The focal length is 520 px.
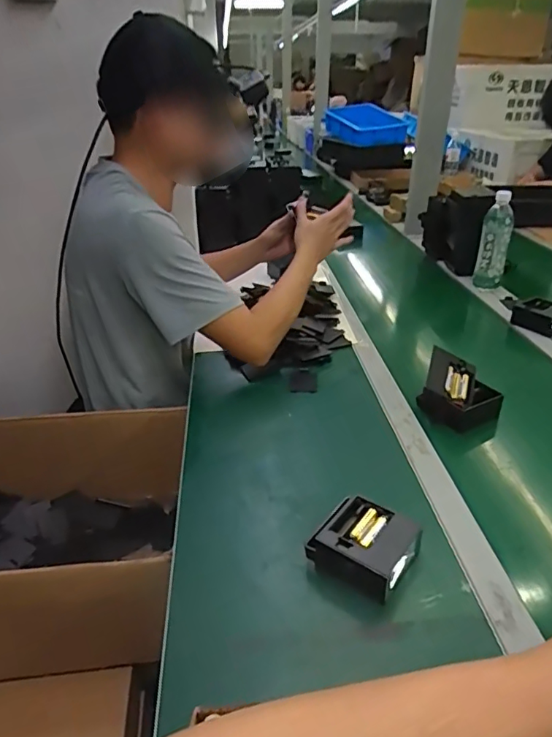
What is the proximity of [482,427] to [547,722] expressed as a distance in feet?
1.632

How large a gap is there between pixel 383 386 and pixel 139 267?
0.454 meters

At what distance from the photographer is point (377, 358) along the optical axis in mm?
999

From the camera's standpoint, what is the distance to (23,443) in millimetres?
888

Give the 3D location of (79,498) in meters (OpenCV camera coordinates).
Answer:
(-0.356, 0.235, 0.937)

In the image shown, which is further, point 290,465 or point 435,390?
point 435,390

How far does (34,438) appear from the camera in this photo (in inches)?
34.79

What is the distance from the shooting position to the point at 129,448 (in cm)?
90.7

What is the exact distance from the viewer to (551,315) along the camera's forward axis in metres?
1.052

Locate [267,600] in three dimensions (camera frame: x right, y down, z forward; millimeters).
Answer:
(-8, 230, 512)

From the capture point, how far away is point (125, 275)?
33.51 inches

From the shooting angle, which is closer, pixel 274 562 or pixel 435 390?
pixel 274 562

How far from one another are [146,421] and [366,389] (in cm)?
37.6

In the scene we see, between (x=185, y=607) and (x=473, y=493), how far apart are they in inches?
19.09

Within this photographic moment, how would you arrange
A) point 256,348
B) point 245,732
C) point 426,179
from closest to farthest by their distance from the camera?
point 245,732
point 256,348
point 426,179

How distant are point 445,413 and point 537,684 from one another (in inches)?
18.46

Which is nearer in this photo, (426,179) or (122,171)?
(122,171)

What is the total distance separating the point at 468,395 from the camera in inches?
31.03

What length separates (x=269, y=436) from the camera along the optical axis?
742 millimetres

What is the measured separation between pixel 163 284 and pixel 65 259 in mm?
253

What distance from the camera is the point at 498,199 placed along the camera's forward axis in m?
1.190

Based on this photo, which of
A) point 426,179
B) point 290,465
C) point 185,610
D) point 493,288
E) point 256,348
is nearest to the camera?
point 185,610

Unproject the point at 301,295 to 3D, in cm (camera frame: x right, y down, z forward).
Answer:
(4.5, -13.2, 92.7)
